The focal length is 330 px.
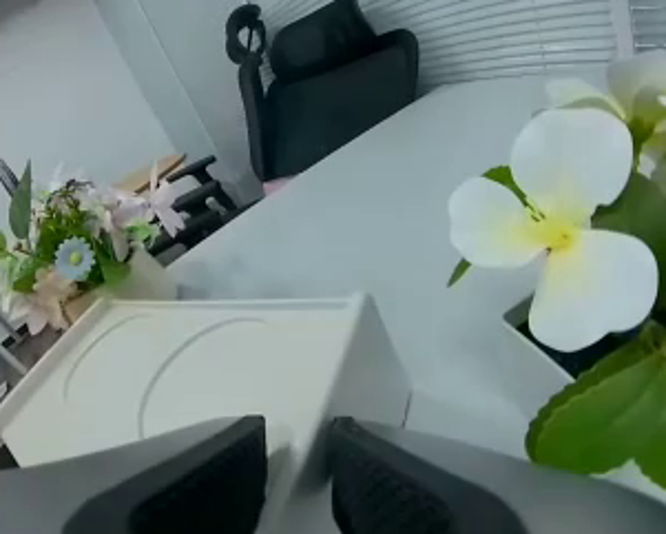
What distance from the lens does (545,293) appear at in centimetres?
8.0

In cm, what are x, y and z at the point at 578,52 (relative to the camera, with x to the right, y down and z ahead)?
(48.3, -40.3, 50.5)

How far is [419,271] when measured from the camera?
0.268m

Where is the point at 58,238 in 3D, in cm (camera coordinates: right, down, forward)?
(-25.2, -2.5, 24.9)

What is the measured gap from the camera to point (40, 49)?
6.394 feet

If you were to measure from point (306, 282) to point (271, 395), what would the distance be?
19.0 centimetres

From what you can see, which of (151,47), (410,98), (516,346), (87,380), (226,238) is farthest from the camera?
(151,47)

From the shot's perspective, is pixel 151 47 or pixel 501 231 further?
pixel 151 47

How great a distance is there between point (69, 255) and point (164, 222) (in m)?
0.091

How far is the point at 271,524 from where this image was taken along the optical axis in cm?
9.6

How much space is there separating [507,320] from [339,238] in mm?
243

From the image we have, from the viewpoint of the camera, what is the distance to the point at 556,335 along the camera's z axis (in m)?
0.073

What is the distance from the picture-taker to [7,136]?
1.992 meters

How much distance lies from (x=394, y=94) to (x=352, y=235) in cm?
55.7

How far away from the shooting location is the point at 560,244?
81 millimetres

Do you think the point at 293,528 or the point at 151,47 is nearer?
the point at 293,528

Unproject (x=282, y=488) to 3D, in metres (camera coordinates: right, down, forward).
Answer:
(-0.016, 0.076, 0.102)

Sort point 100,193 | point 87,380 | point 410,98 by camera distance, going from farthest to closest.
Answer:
point 410,98 > point 100,193 > point 87,380

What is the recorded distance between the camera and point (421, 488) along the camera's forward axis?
66 millimetres

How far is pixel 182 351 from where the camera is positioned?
17.1 centimetres

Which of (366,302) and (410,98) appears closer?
(366,302)

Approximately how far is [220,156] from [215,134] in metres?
0.220

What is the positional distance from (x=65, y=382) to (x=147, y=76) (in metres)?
2.974
